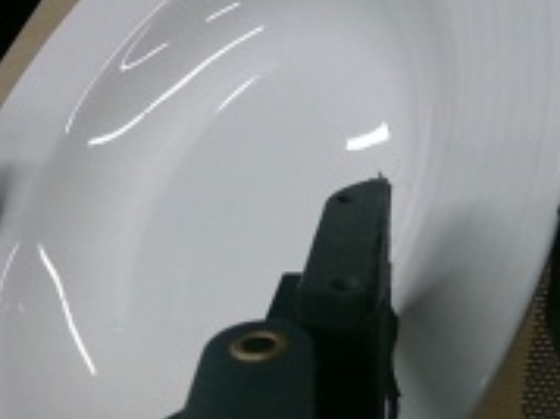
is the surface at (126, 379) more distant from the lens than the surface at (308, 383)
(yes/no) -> Yes.
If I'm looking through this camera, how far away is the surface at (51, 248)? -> Approximately 22.7 cm.
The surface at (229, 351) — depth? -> I'd estimate 7.0 cm.
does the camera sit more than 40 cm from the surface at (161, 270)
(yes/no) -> No.
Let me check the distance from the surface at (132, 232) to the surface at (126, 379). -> Straight line: 4.6 cm.
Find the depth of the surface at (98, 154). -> Maybe 23.4 cm.
